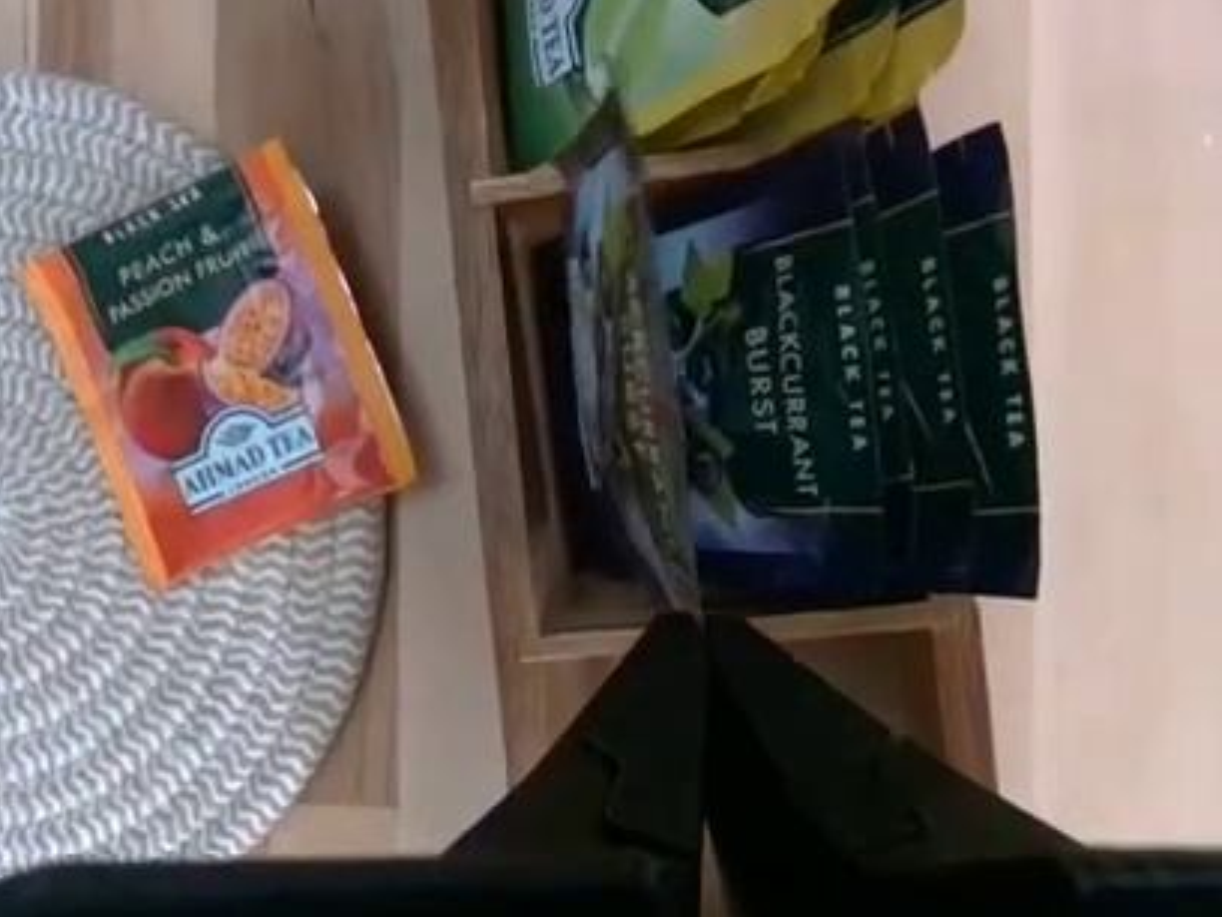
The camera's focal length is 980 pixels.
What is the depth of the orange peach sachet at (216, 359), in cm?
21.1
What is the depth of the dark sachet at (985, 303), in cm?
13.8
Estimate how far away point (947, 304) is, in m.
0.14
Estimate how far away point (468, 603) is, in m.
0.21
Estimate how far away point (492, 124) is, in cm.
16.7
